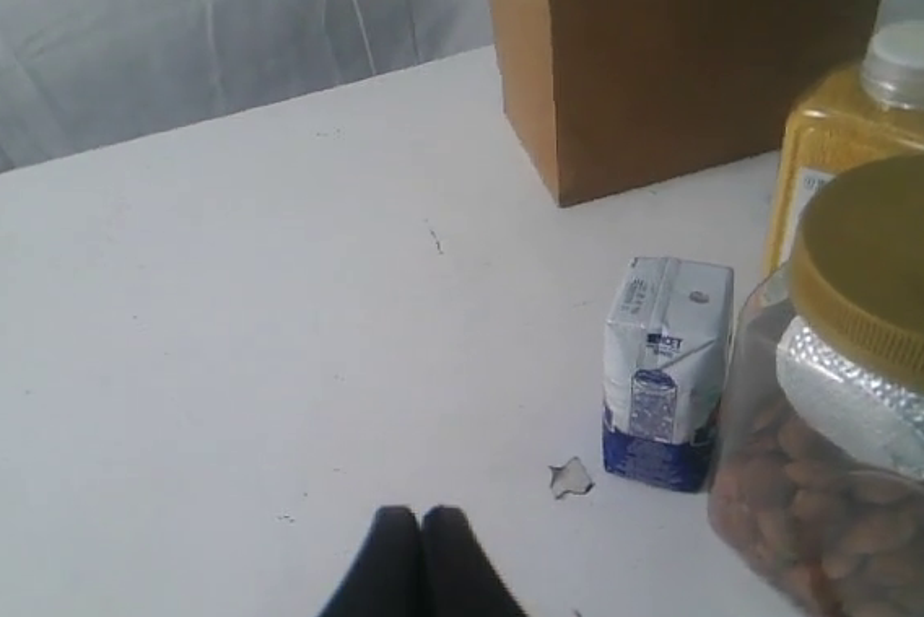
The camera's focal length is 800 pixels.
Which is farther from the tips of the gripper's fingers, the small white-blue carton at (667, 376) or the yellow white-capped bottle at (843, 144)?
The yellow white-capped bottle

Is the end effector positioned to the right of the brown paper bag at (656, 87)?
No

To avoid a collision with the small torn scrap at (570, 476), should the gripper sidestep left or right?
Left

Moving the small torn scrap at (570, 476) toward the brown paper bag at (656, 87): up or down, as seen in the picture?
Up

